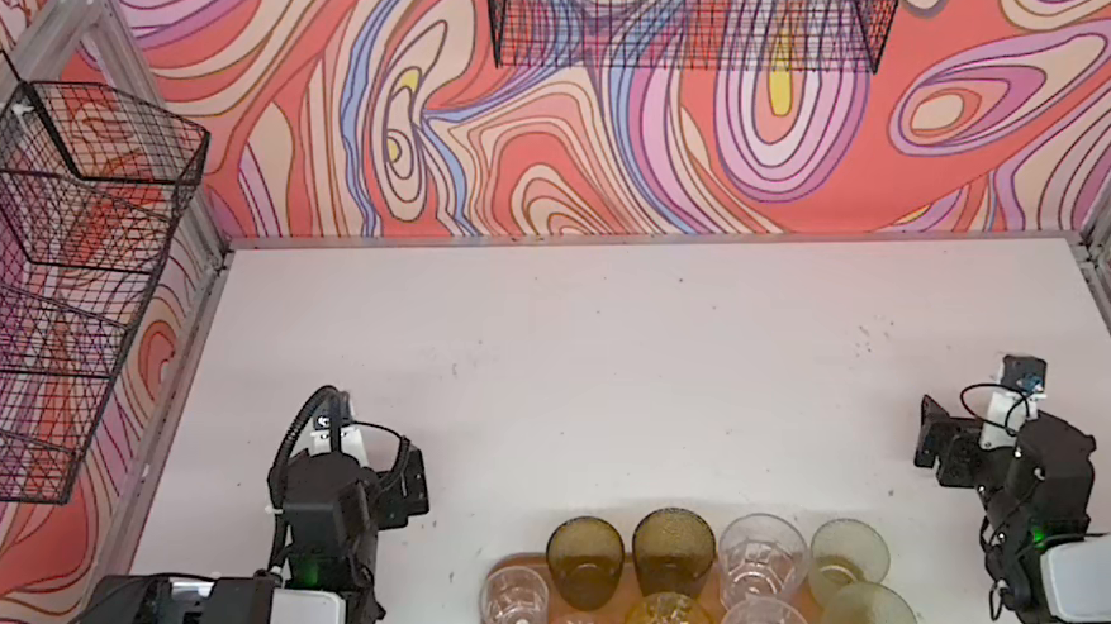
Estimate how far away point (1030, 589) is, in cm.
74.7
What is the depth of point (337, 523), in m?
0.727
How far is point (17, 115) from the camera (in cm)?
81.2
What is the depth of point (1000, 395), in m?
0.853
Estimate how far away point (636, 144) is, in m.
1.162
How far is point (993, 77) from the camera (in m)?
1.091
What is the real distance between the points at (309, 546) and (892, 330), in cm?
73.0
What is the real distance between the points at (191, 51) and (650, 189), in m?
0.564
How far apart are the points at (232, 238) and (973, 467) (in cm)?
97.8
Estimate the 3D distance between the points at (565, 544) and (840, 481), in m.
0.318
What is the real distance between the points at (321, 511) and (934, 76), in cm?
83.3
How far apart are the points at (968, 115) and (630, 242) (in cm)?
45.4
